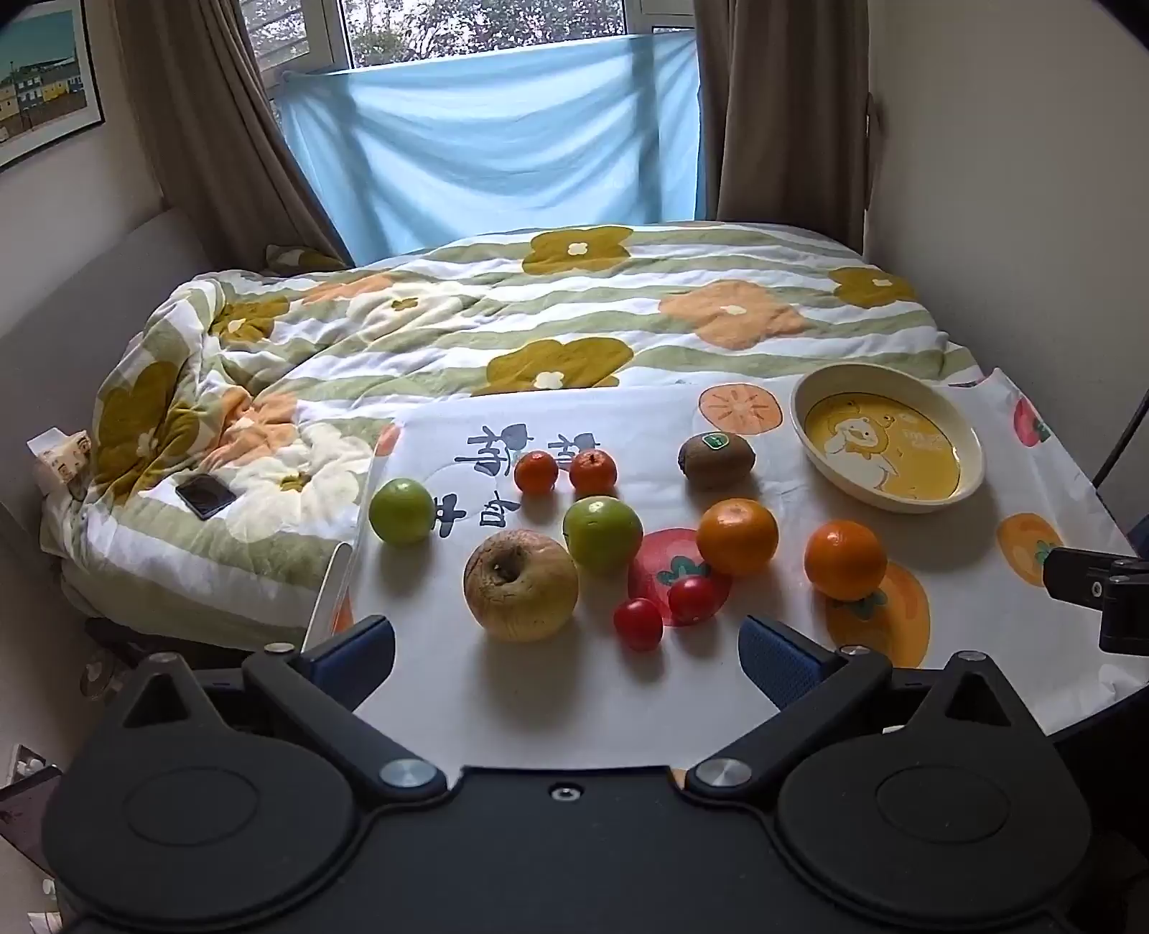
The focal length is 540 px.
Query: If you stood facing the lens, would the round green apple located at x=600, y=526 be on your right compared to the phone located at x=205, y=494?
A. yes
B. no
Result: B.
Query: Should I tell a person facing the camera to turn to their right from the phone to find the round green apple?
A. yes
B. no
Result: B.
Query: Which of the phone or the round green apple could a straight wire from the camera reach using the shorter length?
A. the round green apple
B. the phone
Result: A.
